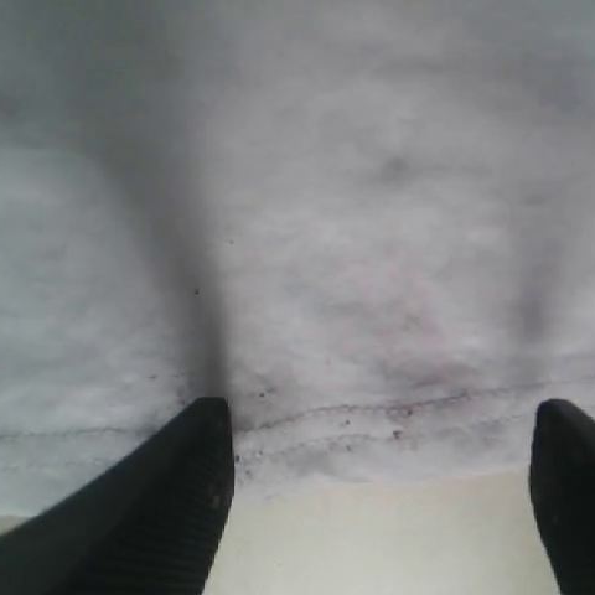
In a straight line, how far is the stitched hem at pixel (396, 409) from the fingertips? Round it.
2 cm
